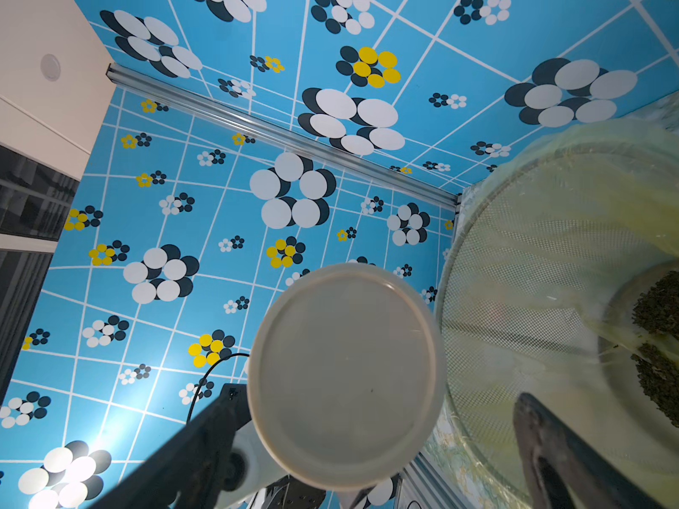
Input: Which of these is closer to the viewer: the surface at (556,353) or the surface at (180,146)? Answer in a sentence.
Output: From the camera's viewpoint, the closer of the surface at (556,353) and the surface at (180,146) is the surface at (556,353).
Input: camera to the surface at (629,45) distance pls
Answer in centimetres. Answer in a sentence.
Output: The range from the camera to the surface at (629,45) is 33.5 cm.
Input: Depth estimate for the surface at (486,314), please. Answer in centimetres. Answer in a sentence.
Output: The range from the camera to the surface at (486,314) is 35.4 cm.
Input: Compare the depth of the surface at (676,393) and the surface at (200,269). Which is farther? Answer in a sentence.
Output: As for the surface at (676,393) and the surface at (200,269), the farther away is the surface at (200,269).
